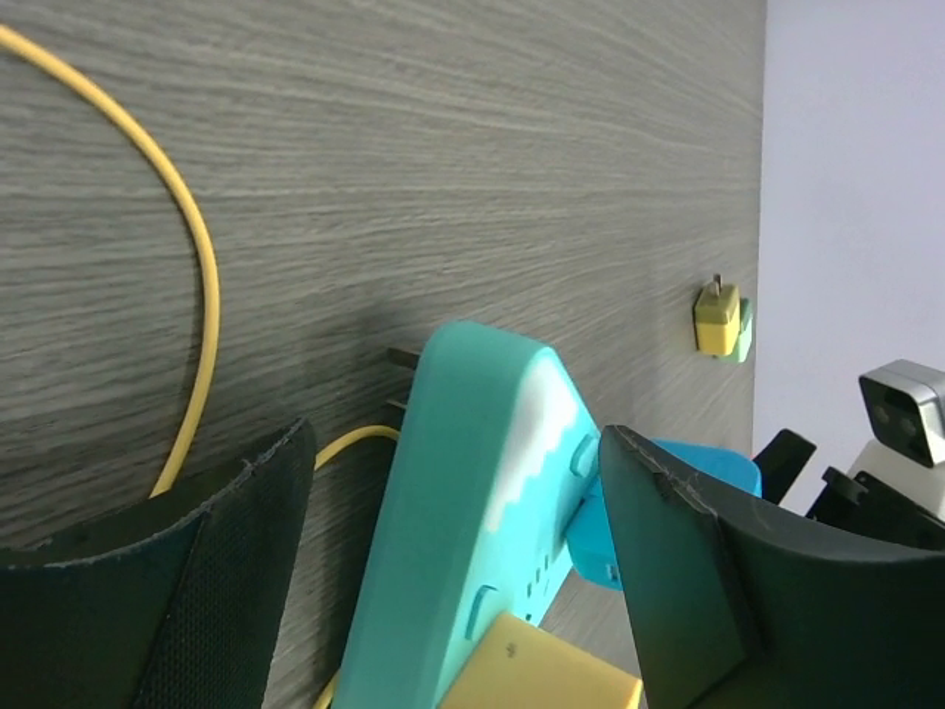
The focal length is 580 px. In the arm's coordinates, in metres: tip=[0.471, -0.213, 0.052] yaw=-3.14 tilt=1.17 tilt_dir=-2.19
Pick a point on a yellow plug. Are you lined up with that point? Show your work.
Yellow plug: at (716, 310)
Where the gripper would land if it went straight down: (460, 428)
Offset right in the image ≈ 0.345 m
Offset up in the image ≈ 0.044 m
Image right, in the arm's axes = (cos(yaw), sin(yaw)) = (cos(-3.14), sin(-3.14)) = (-1.000, -0.002)
Image up, in the arm's axes = (-sin(yaw), cos(yaw)) = (0.002, -1.000)
Move = offset right × image right + offset up × image up = 0.345 × (-1.000, -0.002) + 0.044 × (0.002, -1.000) = (-0.345, -0.045) m
Goal = tip + move = (0.471, -0.213) + (-0.345, -0.045) = (0.126, -0.258) m
Distance to move = √((-0.345)² + (-0.045)²) = 0.348 m
Lined up (within 0.02 m)? 0.348 ≥ 0.02, so no
